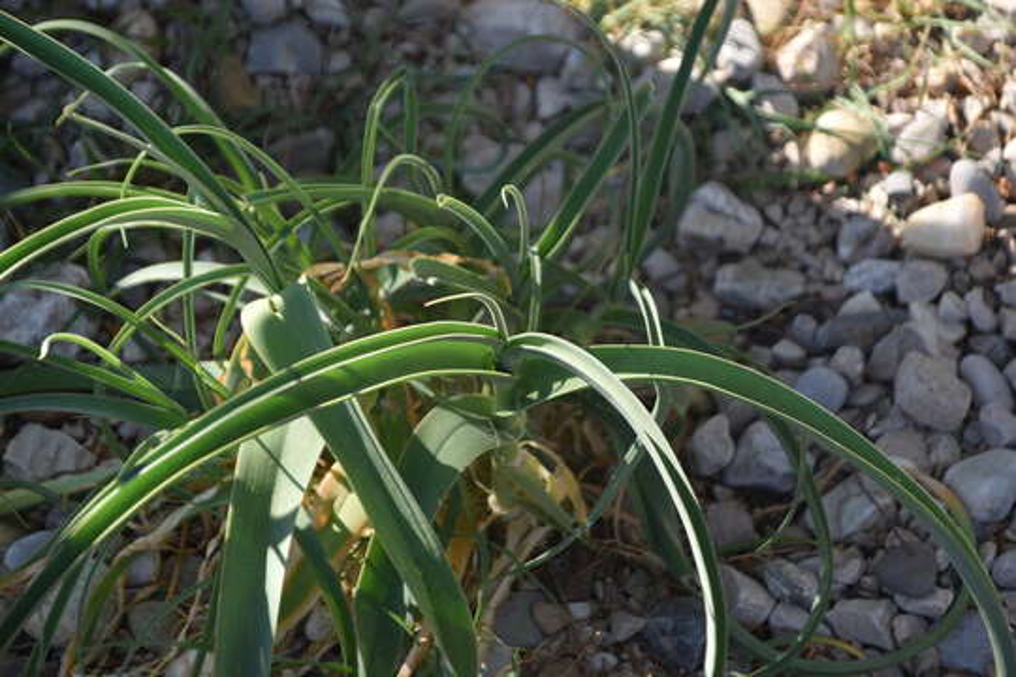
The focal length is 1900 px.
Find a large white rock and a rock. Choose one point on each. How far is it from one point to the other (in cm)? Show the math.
Large white rock: at (945, 228), depth ≈ 108.2 cm
Rock: at (757, 284), depth ≈ 109.5 cm
Gap in the image plane ≈ 11.0 cm
Depth gap = 109.5 - 108.2 = 1.3 cm
Total distance = √(gap in the image plane² + depth gap²) = √(11.0² + 1.3²) = 11.1 cm
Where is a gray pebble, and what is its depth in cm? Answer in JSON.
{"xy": [932, 392], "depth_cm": 102.6}
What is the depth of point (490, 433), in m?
0.870
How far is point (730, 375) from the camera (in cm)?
80.3
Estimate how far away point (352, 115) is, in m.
1.174
